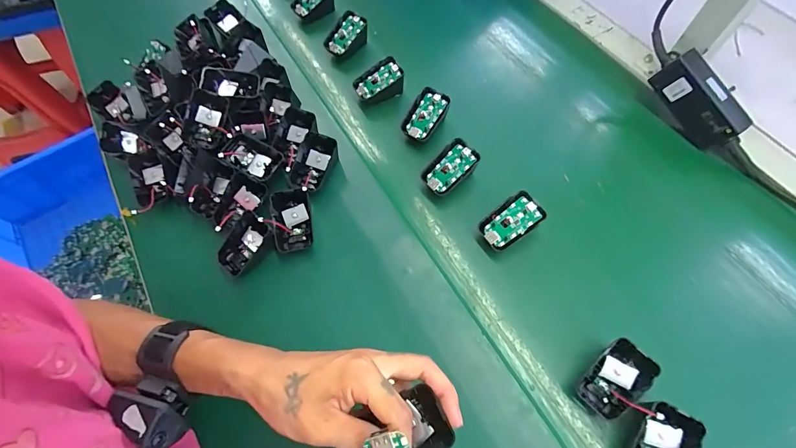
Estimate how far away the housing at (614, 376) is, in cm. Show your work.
Opposite edges: (641, 351), (591, 410)
True span ≈ 7.2 cm
Apparent span = √((641 - 591)² + (410 - 351)²) = 77 px
Focal length ≈ 370 px
Distance from the camera = focal length · true span / apparent span = 370 · 7.2 / 77 = 34.6 cm
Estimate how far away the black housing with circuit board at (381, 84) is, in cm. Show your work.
Opposite edges: (358, 98), (404, 70)
True span ≈ 7.4 cm
Apparent span = √((404 - 358)² + (98 - 70)²) = 54 px
Distance from the camera = focal length · true span / apparent span = 370 · 7.4 / 54 = 50.7 cm
